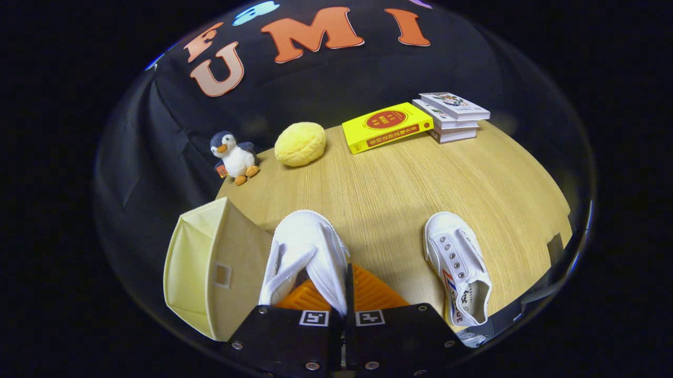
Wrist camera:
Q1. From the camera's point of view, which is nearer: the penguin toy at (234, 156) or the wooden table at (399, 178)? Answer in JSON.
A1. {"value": "wooden table"}

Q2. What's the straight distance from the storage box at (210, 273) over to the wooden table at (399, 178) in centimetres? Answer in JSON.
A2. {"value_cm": 40.1}

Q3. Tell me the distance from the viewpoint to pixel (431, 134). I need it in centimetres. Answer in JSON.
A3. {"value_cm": 44.6}

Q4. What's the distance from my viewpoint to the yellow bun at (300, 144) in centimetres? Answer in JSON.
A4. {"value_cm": 44.8}

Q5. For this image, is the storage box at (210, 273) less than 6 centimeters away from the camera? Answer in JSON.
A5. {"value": false}

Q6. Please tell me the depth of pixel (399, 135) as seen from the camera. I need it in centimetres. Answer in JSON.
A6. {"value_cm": 44.1}

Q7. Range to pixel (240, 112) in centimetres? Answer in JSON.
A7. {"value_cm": 60.8}

